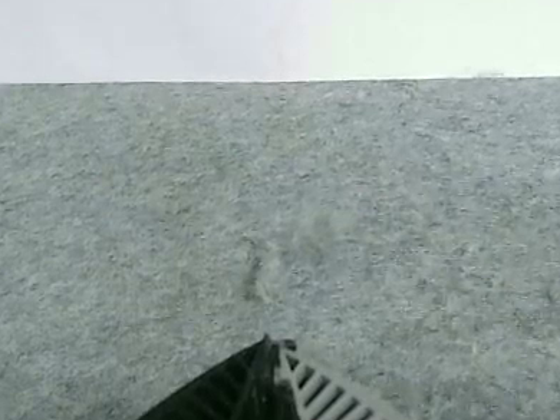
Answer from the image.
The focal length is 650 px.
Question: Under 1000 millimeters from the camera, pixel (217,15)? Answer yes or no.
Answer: Yes

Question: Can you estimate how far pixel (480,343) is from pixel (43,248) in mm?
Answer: ~212 millimeters

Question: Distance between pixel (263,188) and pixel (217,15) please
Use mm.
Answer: ~159 millimeters

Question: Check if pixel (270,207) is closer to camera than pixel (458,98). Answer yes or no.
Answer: Yes

